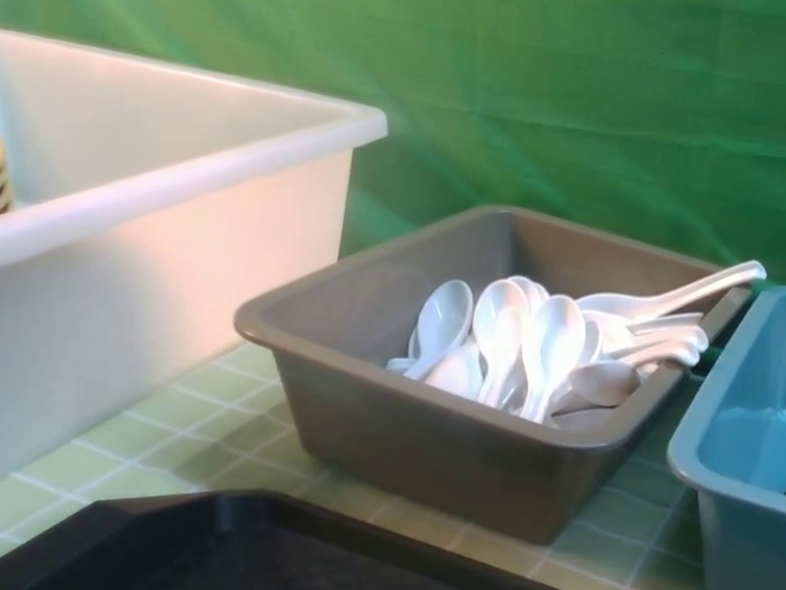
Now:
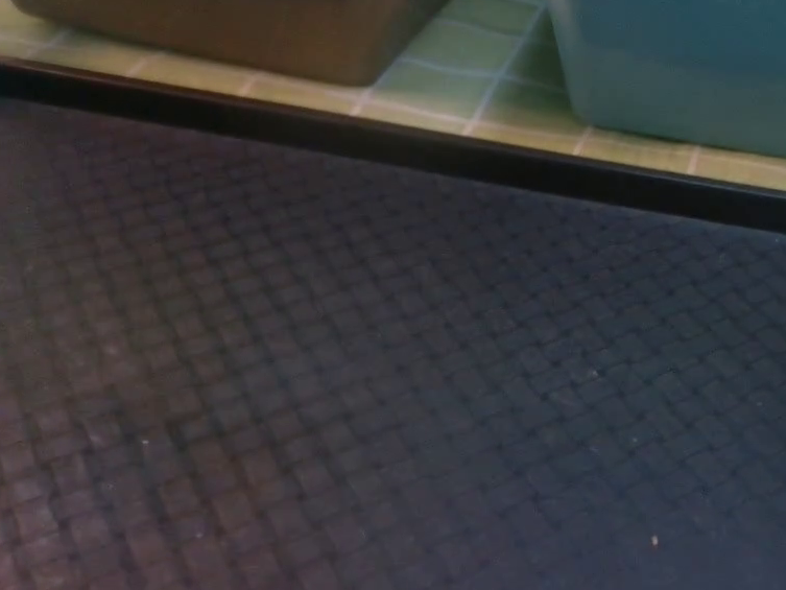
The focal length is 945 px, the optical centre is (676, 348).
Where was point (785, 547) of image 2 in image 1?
out of view
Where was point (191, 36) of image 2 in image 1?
[427, 491]
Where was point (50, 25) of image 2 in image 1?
[320, 464]
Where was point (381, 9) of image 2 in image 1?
[571, 490]
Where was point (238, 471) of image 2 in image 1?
out of view
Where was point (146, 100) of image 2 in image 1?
[389, 547]
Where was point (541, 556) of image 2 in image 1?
out of view
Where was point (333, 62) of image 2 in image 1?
[528, 525]
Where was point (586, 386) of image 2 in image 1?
out of view
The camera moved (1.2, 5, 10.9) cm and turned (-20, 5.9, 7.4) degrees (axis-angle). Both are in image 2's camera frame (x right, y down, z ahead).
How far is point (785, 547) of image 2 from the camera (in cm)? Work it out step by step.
Match in image 1: out of view, so can't triangulate
Depth by eye ≈ 25.0 cm
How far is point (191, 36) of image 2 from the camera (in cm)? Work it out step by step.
Match in image 1: (427, 491)
Lens distortion: small
Corrected for the turn = (427, 491) rotated by (20, -5.9, -7.4) degrees = (318, 196)
Shift in y = 196 − 36 = 160 px
Pixels from centre = 196 − 348 = -152 px
Depth = (focal length × move down − pixels from centre × move ahead) / shift = (945 × 5 − (-152) × 10.9) / 160 = (4725 − (-1656.8)) / 160 = 6381.8 / 160 = 39.9 cm
